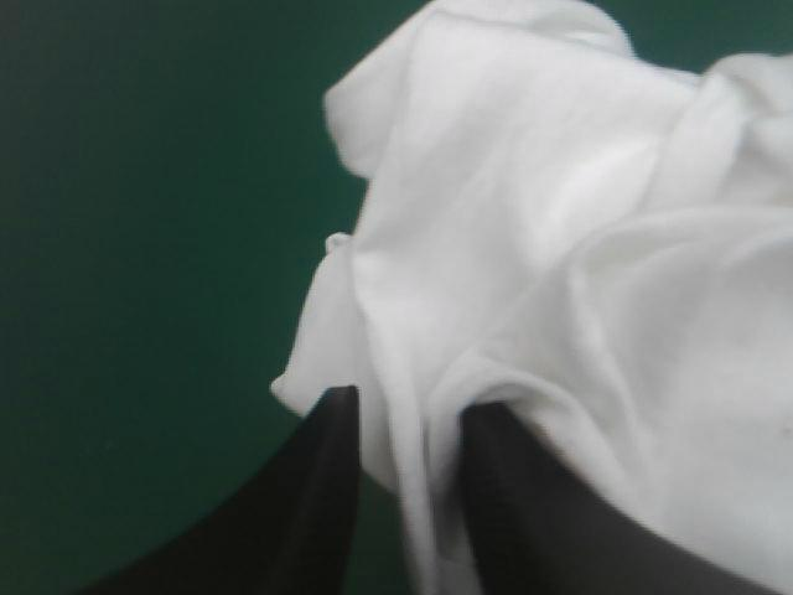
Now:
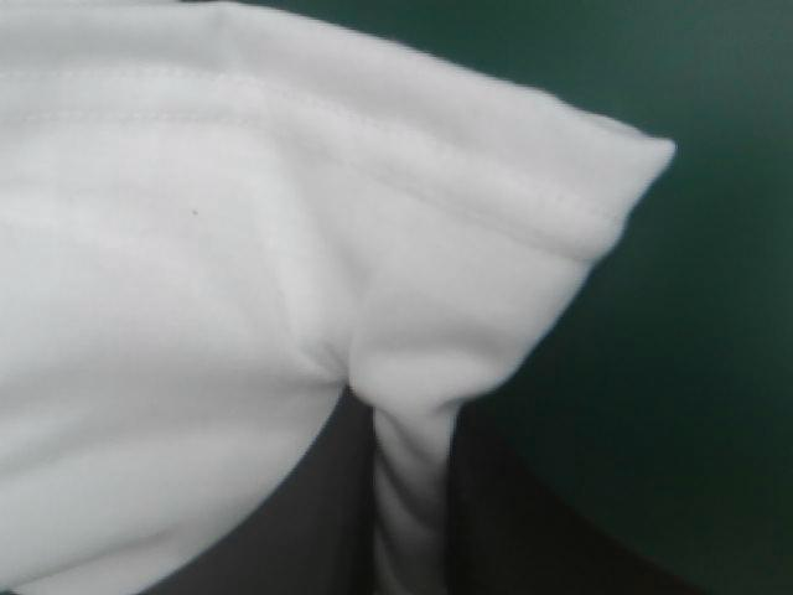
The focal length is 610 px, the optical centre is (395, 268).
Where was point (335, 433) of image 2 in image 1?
on the gripper
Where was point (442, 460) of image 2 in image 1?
on the gripper
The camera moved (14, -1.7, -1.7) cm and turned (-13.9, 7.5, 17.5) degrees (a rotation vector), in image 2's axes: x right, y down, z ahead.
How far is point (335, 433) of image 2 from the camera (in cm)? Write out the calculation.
In image 1: it moves with the camera, so can't triangulate
Estimated depth ~ 9.8 cm
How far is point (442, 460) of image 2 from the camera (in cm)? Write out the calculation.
In image 1: it moves with the camera, so can't triangulate
Estimated depth ~ 10.0 cm
